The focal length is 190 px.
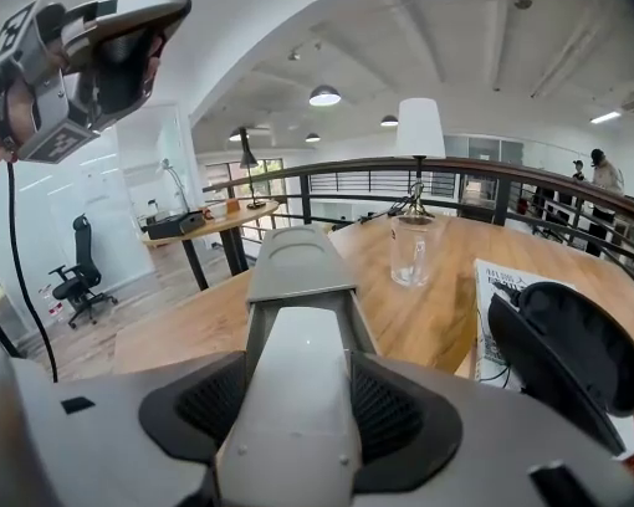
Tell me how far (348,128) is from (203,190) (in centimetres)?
530.9

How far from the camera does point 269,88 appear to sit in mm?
3565

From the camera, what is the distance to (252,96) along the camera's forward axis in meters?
3.706

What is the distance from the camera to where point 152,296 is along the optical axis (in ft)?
5.240

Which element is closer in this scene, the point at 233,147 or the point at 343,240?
the point at 343,240

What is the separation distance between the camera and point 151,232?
0.757 m

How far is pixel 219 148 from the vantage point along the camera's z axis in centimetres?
444.9

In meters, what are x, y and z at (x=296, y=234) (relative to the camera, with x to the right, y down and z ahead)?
(-0.038, -0.036, 0.348)

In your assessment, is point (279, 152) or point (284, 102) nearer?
point (284, 102)

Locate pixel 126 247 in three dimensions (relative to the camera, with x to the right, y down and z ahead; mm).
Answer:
(-2572, -103, 1816)

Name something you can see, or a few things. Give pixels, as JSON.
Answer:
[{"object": "remote control", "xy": [297, 353]}, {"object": "glass", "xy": [410, 252]}]

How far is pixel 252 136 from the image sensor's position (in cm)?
475.8

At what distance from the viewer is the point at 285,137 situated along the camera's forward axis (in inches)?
216.51

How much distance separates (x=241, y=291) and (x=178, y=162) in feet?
10.341

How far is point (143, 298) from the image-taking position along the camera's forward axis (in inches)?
60.77

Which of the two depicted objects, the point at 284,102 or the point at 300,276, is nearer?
the point at 300,276

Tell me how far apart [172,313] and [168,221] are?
71.6 cm

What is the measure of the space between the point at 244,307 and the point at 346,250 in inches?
10.25
